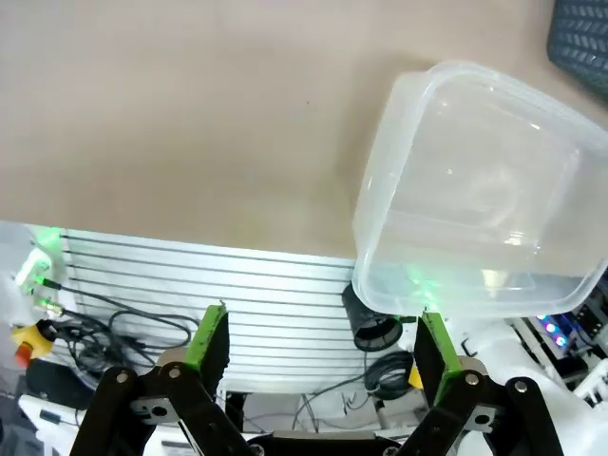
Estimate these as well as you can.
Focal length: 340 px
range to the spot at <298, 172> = 0.314 m
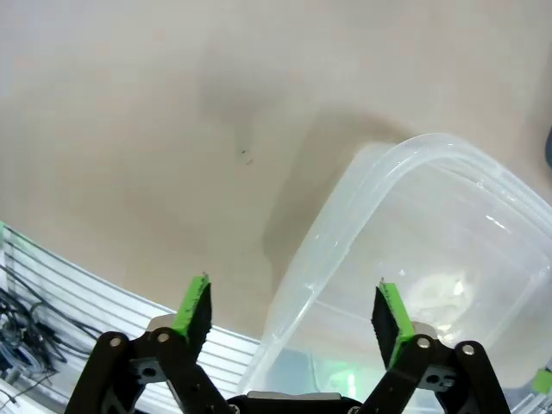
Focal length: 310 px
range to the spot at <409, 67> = 0.186 m
